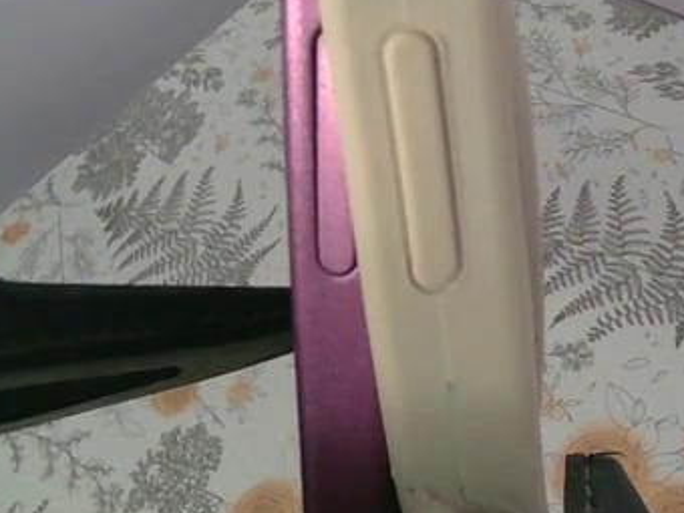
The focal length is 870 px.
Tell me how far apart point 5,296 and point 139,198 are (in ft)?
1.789

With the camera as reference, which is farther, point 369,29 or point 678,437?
point 678,437

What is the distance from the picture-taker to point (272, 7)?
0.699 metres

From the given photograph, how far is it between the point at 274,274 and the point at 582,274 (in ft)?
0.628

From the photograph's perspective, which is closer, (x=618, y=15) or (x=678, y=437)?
(x=678, y=437)

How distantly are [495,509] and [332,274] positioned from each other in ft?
0.073

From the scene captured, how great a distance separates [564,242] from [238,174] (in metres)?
0.241

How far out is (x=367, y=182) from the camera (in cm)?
5.7

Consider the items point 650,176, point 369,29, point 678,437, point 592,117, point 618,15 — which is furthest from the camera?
point 618,15

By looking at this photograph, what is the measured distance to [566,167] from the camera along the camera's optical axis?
19.54 inches

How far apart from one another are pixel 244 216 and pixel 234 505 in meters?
0.192

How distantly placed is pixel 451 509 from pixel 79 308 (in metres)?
0.053

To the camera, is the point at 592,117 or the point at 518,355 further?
the point at 592,117

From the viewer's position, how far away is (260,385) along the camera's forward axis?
506 millimetres

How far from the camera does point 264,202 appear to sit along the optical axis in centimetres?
58.4

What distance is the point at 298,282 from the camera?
65 mm

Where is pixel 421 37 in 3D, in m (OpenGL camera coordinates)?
(0.005, 0.014, -0.054)

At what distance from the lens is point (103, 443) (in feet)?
1.740

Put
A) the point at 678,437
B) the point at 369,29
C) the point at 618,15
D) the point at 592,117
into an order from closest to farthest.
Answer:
1. the point at 369,29
2. the point at 678,437
3. the point at 592,117
4. the point at 618,15

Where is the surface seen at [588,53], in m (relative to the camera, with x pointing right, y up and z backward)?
(0.159, 0.132, -0.537)

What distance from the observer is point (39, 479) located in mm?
536

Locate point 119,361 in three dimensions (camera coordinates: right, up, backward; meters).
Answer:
(-0.025, -0.012, -0.106)

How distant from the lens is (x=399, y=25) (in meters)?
0.054
